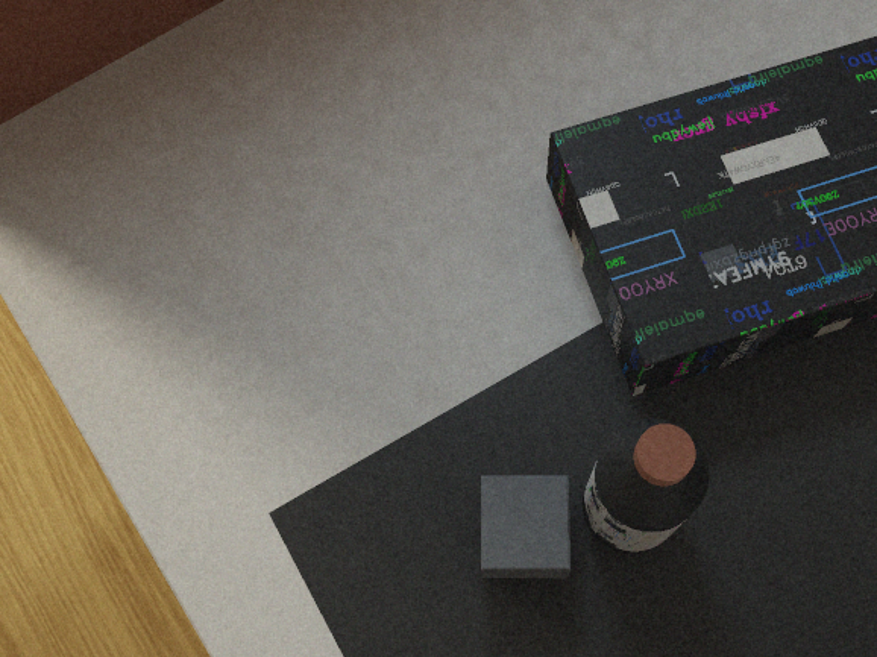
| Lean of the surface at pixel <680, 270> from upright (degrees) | 90 |
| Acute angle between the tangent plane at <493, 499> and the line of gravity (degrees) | 90 |
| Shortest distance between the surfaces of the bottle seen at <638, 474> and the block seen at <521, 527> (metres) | 0.011 |
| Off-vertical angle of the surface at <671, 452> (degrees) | 90 |
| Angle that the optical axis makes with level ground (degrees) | 69 |
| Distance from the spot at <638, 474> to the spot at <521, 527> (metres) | 0.109 |
